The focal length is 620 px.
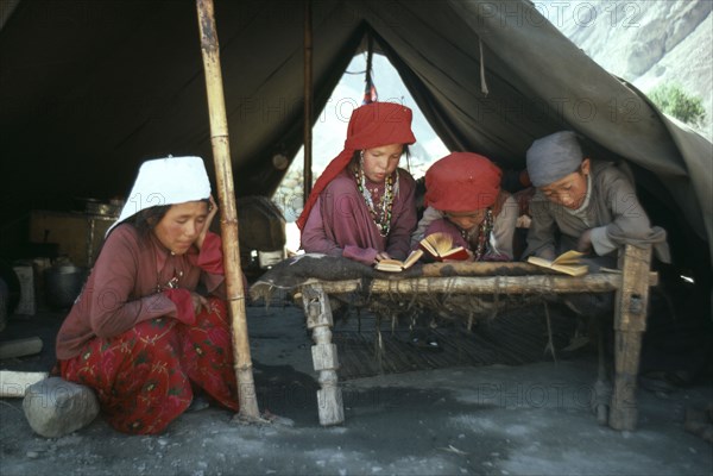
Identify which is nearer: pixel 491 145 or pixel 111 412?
pixel 111 412

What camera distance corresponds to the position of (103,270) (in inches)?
96.2

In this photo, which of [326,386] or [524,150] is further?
[524,150]

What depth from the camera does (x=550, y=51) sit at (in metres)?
2.73

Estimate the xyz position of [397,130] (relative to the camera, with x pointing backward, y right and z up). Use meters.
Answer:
(-3.14, 0.21, 0.55)

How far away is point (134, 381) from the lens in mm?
2514

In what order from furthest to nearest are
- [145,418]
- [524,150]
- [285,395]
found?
[524,150]
[285,395]
[145,418]

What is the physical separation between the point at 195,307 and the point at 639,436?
1.94 m

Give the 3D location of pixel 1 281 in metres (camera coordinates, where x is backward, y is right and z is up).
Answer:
(-3.98, -2.29, -0.28)

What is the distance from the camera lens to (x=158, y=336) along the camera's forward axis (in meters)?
2.53

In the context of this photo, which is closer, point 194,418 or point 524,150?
point 194,418

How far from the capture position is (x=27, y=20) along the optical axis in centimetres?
301

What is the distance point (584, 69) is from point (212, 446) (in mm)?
2227

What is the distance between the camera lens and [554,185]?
9.35 ft

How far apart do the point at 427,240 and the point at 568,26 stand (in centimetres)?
5961

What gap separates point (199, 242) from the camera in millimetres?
2828

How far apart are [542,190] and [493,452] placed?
4.10ft

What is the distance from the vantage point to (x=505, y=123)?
12.1 ft

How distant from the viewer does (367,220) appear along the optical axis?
126 inches

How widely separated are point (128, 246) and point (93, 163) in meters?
2.95

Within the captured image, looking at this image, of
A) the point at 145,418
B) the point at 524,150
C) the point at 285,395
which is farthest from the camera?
the point at 524,150

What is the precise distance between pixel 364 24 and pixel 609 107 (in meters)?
2.73

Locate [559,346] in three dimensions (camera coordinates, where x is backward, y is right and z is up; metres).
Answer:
(-3.82, 1.26, -0.67)
